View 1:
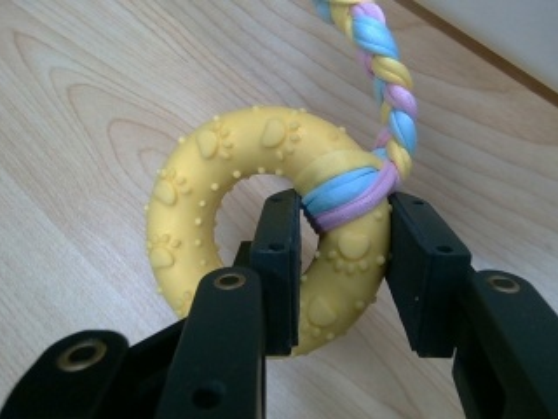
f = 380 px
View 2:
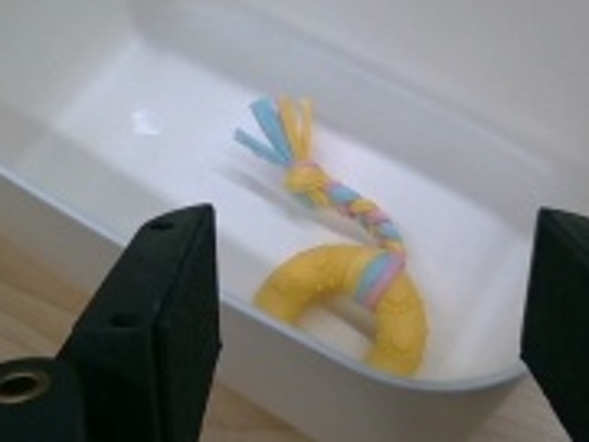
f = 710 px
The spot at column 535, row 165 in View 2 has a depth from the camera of 31.1 cm.
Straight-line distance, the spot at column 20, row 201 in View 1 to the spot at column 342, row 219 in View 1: 14.9 cm.
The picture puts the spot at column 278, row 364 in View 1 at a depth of 13.9 cm.
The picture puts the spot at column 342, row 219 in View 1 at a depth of 9.2 cm.
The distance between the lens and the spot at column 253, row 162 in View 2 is 33.2 cm.
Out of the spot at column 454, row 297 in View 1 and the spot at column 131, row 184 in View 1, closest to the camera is the spot at column 454, row 297 in View 1.
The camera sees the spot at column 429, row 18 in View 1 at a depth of 16.7 cm.
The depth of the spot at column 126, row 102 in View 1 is 17.8 cm.
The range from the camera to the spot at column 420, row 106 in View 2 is 33.0 cm.
